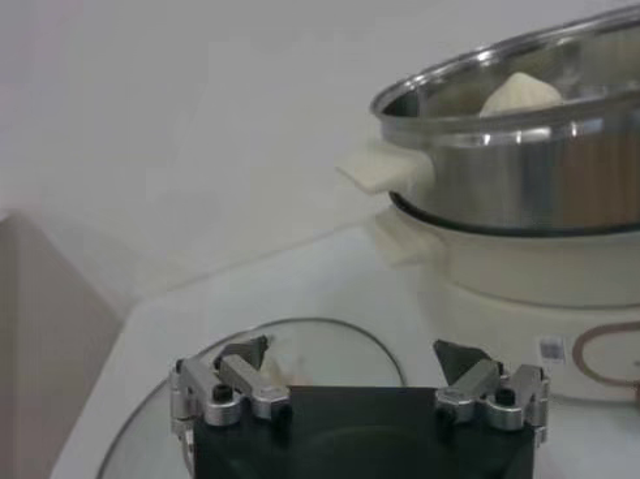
[request] Could you estimate how far the steamer near 595,195 is from the camera?
a: 22.0 cm b: 34.6 cm c: 14.0 cm d: 8.9 cm
[reply] a
[request] What distance is pixel 90,313 from the camera at?
a: 28.8 cm b: 106.3 cm c: 44.5 cm d: 68.8 cm
[reply] d
[request] Pixel 103,262 to the steamer near 595,195, how far?
a: 64.5 cm b: 105.7 cm c: 284.2 cm d: 173.3 cm
[reply] a
